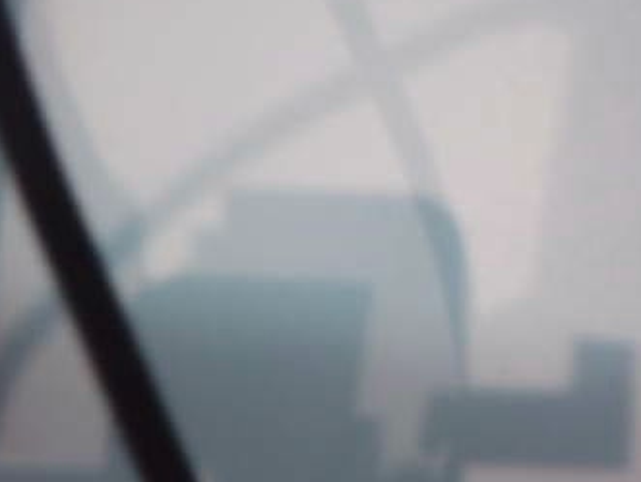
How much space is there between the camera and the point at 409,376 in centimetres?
12.3

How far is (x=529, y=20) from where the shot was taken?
11.1 centimetres

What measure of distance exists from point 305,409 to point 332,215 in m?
0.03

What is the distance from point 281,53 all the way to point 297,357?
0.04 metres

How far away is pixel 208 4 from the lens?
0.11m

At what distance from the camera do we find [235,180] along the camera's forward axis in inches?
4.51

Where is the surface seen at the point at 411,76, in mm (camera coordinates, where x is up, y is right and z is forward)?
(21, 12, 112)

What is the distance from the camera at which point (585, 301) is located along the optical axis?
0.12 m

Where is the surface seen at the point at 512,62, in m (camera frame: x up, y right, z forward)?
(0.023, 0.025, 0.113)

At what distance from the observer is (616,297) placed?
121 millimetres

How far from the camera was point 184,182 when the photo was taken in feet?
0.38

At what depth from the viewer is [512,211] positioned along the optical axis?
0.12 m

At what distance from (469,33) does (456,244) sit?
0.091 ft
